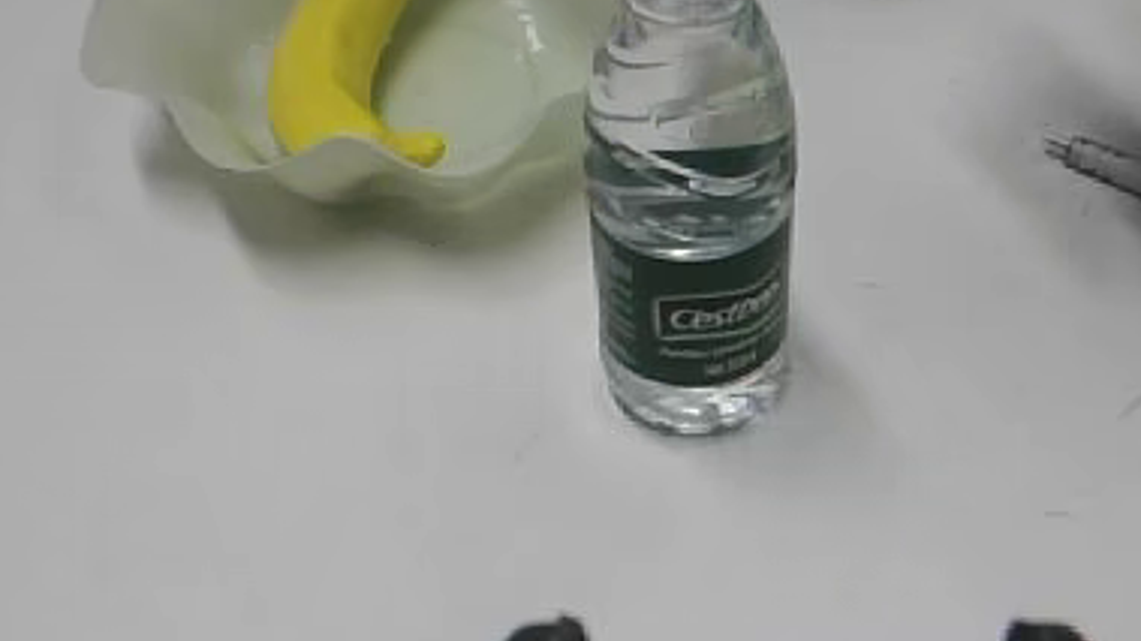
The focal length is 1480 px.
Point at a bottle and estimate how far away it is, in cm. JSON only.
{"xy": [690, 115], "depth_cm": 37.0}
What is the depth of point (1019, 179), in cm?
54.4
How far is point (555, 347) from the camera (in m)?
0.485
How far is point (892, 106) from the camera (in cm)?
57.4
